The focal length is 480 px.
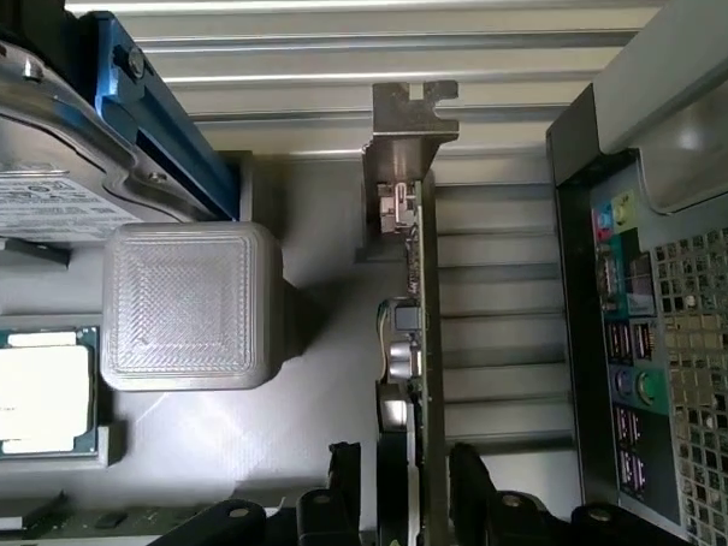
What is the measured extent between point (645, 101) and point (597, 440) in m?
0.137

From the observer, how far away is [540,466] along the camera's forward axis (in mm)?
216

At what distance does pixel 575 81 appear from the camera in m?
0.240

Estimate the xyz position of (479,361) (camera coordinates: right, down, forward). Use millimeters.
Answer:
(55, 42, 223)

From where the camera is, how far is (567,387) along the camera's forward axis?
0.720 feet

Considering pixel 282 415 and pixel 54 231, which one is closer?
pixel 54 231

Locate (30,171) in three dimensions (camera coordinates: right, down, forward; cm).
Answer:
(-8.2, -2.5, 11.7)

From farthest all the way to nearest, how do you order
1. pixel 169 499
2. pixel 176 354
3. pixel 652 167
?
pixel 169 499 → pixel 652 167 → pixel 176 354

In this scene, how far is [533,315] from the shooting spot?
22.5 centimetres

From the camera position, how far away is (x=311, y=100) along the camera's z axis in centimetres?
23.7

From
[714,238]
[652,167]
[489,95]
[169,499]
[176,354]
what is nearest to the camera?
[176,354]

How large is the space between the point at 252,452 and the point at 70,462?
74mm

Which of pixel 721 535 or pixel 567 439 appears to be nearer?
pixel 721 535

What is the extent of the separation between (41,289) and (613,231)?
0.254 meters

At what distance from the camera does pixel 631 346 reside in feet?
0.613

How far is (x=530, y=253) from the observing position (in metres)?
0.228

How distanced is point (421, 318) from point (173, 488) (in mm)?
146

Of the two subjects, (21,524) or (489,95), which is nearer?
(21,524)

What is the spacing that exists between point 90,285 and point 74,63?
0.500ft

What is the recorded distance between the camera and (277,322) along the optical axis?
8.4 cm

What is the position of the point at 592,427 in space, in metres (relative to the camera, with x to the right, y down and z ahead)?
(0.099, 0.067, 0.201)

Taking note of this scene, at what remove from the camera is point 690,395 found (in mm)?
155

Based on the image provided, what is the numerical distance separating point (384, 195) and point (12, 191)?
0.108 meters
